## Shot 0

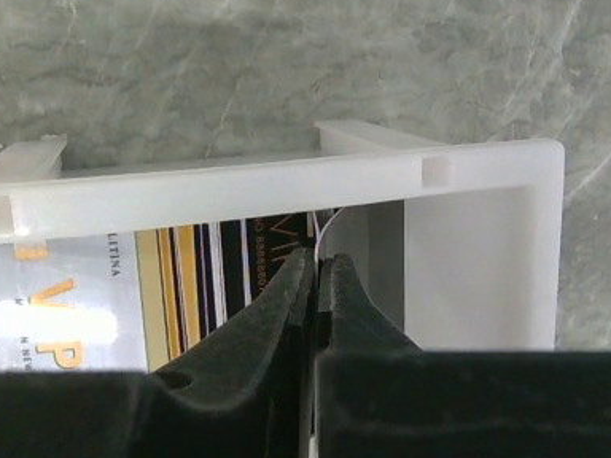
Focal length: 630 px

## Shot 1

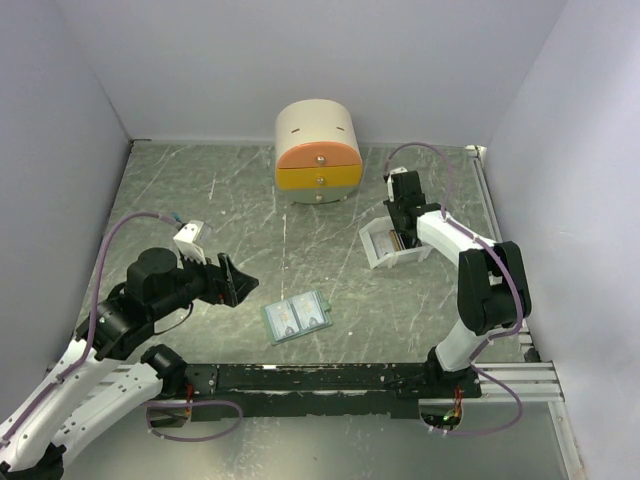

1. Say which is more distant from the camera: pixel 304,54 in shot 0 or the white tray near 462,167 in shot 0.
That's pixel 304,54 in shot 0.
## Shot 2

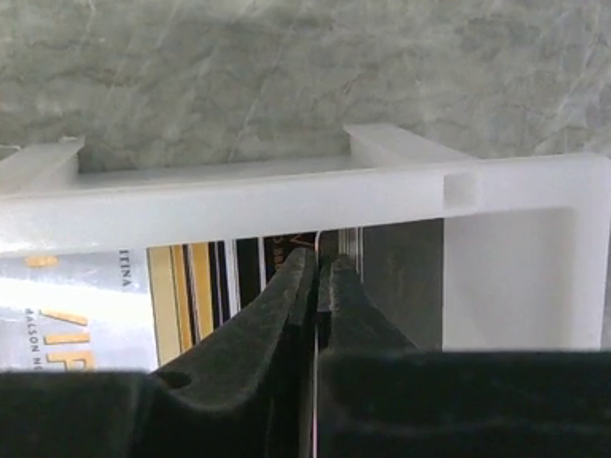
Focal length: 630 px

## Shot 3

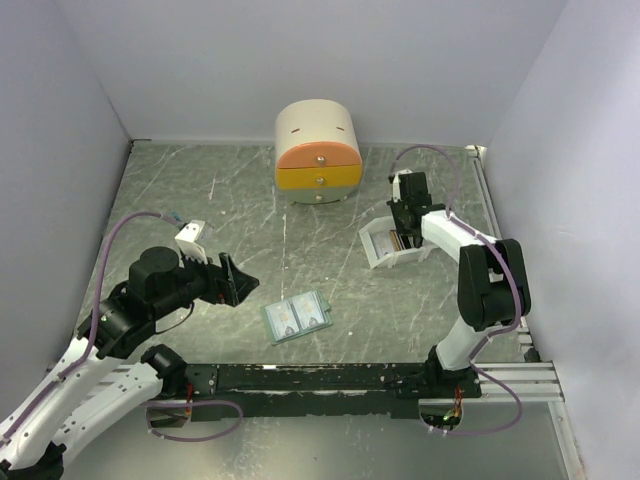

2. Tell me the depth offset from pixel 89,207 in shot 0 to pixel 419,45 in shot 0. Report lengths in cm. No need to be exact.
I'd say 9 cm.
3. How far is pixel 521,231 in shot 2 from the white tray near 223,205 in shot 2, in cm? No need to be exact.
Close to 8 cm.
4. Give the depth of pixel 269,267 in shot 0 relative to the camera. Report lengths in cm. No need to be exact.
About 19 cm.
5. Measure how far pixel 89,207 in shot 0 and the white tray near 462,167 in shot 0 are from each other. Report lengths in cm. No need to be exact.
That's roughly 8 cm.
